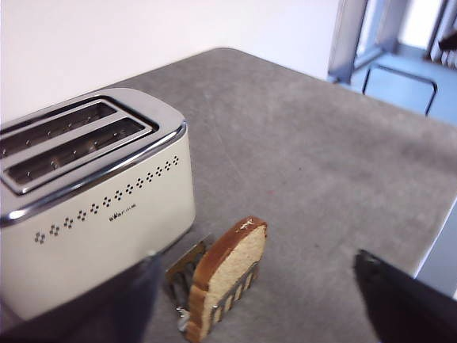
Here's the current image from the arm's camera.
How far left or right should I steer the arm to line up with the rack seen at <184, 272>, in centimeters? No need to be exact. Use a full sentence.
In the left-right direction, the rack seen at <184, 272> is displaced from the claw by 10 centimeters left.
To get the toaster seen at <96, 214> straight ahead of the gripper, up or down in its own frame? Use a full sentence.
For pointing at the toaster seen at <96, 214>, the required vertical shift in the gripper's own frame is down.
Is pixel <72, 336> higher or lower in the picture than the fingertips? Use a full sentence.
Pixel <72, 336> is lower in the picture.
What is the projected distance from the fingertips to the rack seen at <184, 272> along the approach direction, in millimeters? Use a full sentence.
Projected onto the approach axis, the distance from the fingertips to the rack seen at <184, 272> comes to 292 millimeters.
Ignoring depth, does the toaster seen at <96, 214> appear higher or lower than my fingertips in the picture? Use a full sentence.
The toaster seen at <96, 214> is higher in the picture.
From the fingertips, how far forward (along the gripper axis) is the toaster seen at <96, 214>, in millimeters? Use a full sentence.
Only counting the approach direction, the toaster seen at <96, 214> is forward of the fingertip plane by 213 millimeters.
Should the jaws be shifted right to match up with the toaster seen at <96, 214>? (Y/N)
N
